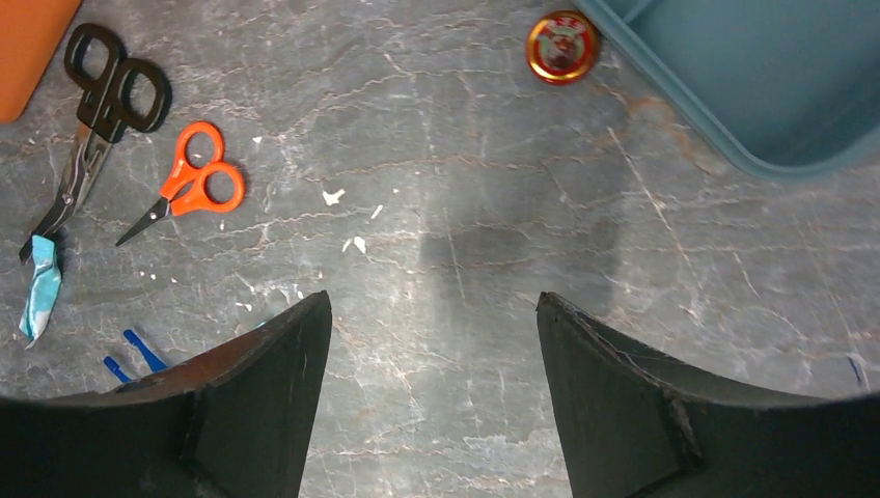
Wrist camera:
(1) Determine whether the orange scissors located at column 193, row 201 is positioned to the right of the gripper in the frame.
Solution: no
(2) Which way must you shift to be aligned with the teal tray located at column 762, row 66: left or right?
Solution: right
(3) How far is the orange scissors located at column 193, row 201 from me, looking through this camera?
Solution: approx. 9 inches
